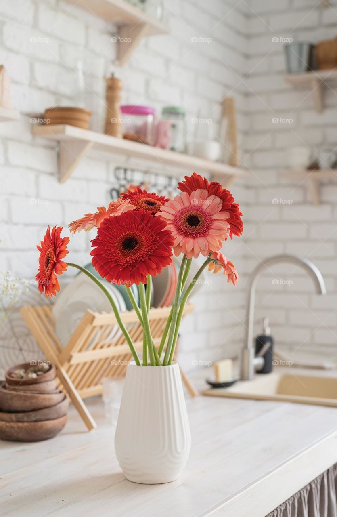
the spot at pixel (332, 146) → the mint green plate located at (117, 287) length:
108 centimetres
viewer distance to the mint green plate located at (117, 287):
224 centimetres
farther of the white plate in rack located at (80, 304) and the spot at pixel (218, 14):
the spot at pixel (218, 14)
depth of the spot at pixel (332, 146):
300 centimetres
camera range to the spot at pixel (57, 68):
229 centimetres
